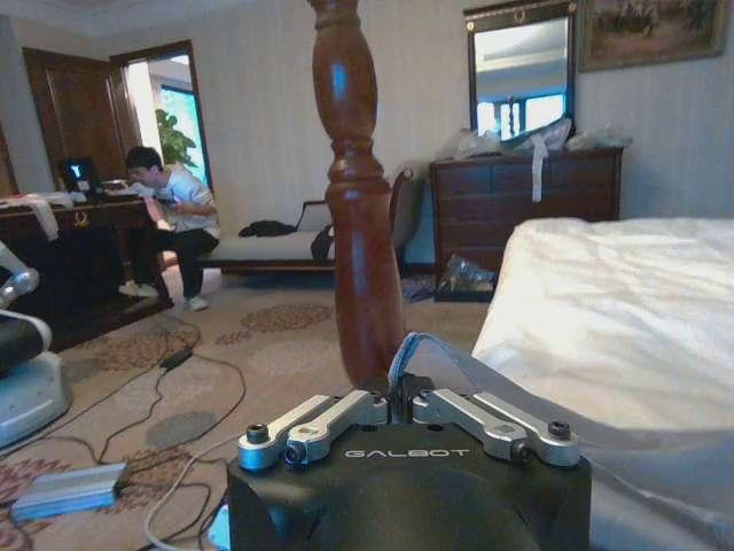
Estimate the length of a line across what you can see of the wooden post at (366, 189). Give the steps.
Real size ~ 8.4 cm
Edges: (326, 193), (389, 187)
Apparent size = sqrt((389 - 326)**2 + (193 - 187)**2) = 63 px
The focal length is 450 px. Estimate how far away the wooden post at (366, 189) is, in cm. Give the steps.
Depth = focal length * real size / apparent size = 450 * 8.4 / 63 = 60.0 cm
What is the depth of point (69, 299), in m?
2.844
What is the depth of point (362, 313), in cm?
61.3
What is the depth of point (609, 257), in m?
0.991
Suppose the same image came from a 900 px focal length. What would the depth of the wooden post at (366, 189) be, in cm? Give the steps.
Depth = focal length * real size / apparent size = 900 * 8.4 / 63 = 120.0 cm
